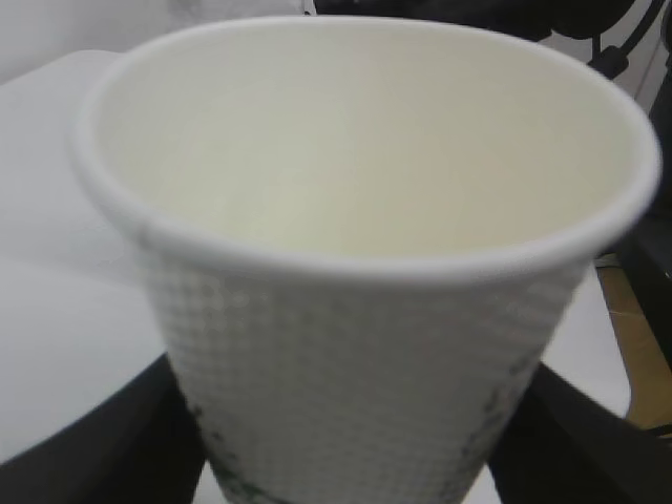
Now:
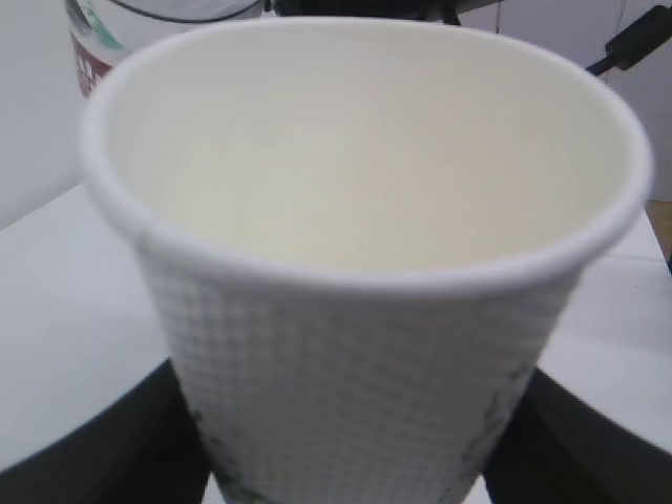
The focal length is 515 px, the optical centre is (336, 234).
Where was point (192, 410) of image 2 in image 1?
on the gripper
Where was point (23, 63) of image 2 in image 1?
out of view
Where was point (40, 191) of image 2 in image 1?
out of view
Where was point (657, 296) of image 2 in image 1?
hidden
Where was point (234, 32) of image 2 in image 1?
moved
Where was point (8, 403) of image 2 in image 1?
out of view
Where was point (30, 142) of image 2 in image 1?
out of view
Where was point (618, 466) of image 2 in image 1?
on the gripper
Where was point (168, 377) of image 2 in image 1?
on the gripper
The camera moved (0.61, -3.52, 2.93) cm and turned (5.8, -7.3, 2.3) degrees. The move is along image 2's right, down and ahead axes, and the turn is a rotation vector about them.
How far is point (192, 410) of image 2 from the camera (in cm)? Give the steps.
Match in image 1: it moves with the camera, so can't triangulate
Depth by eye ≈ 8.8 cm
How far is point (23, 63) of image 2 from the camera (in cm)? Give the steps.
Match in image 1: out of view, so can't triangulate
Depth by eye ≈ 52.4 cm
